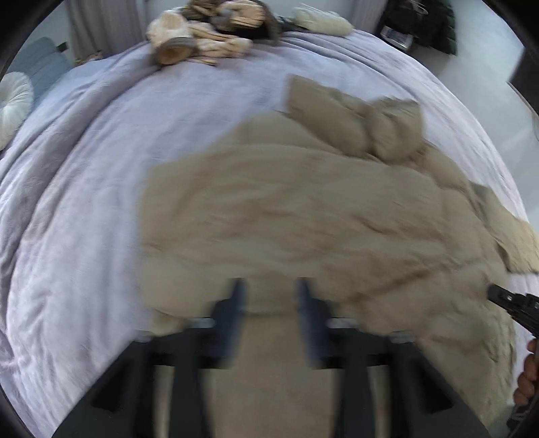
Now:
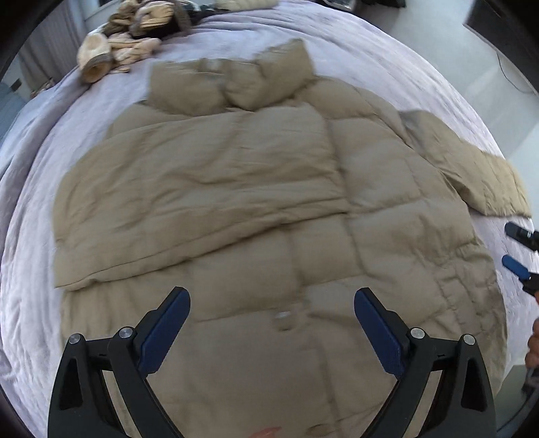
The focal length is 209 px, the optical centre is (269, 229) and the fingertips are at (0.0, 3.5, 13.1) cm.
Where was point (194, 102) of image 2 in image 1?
[346, 140]
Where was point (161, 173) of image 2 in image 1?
[344, 212]
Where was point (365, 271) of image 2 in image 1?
[457, 309]
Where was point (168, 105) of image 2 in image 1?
[320, 131]
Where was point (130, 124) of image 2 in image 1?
[284, 137]
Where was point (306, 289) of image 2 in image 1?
[430, 320]
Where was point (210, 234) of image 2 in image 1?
[381, 276]
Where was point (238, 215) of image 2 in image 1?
[400, 263]
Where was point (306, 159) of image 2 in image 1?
[434, 224]
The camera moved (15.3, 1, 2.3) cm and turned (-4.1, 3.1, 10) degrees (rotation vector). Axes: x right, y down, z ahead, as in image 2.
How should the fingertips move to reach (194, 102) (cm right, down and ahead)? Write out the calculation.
In image 1: (346, 140)
Lens distortion: too large to triangulate
Depth ~ 20.8 cm
Right of the camera ~ -9.1 cm
Down from the camera ~ -15.5 cm
Offset = (right, down, depth) - fingertips = (-9.1, -15.5, 20.8) - (0.0, 3.5, 13.1) = (-9.1, -19.0, 7.7) cm
Would the fingertips close on that exact spot? no
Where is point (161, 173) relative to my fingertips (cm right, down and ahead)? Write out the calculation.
In image 1: (344, 212)
Lens distortion: too large to triangulate
Depth ~ 16.7 cm
Right of the camera ~ -9.8 cm
Down from the camera ~ -5.1 cm
Offset = (right, down, depth) - fingertips = (-9.8, -5.1, 16.7) - (0.0, 3.5, 13.1) = (-9.8, -8.6, 3.6) cm
Would the fingertips close on that exact spot? no
